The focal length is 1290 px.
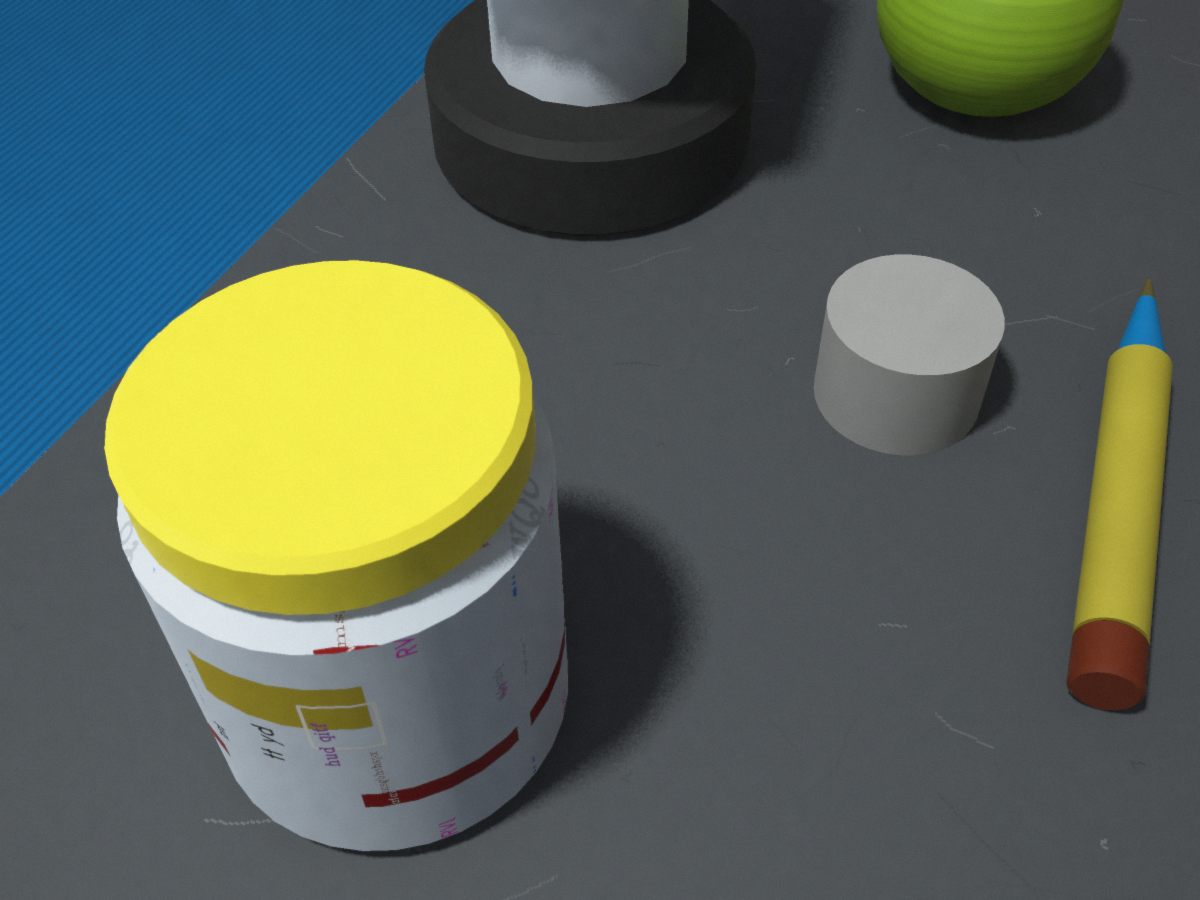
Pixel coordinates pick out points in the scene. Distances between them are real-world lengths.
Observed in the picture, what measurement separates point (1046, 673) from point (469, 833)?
137 mm

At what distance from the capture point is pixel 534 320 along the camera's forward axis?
0.380 meters

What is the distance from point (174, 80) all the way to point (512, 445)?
6.788 feet

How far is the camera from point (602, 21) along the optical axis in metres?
0.369

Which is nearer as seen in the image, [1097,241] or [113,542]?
[113,542]

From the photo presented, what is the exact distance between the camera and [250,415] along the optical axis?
0.218 m

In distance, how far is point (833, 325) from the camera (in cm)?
33.3

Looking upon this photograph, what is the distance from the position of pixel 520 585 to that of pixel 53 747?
0.133 m

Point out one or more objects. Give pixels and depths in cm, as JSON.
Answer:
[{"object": "marker", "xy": [1123, 520], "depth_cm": 30.9}]

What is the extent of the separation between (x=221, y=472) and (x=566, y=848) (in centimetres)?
11.7

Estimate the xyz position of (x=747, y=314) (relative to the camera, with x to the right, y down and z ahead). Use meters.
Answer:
(0.043, -0.040, 0.380)

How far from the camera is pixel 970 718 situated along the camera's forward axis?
0.293 metres

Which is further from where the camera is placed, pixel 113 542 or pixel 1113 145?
pixel 1113 145

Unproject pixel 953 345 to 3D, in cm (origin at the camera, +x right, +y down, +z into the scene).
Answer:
(8.9, -2.6, 32.7)

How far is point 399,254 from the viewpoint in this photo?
40.0cm

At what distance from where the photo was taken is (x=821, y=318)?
37.9 centimetres

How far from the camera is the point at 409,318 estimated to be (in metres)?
0.233

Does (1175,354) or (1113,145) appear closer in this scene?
(1175,354)
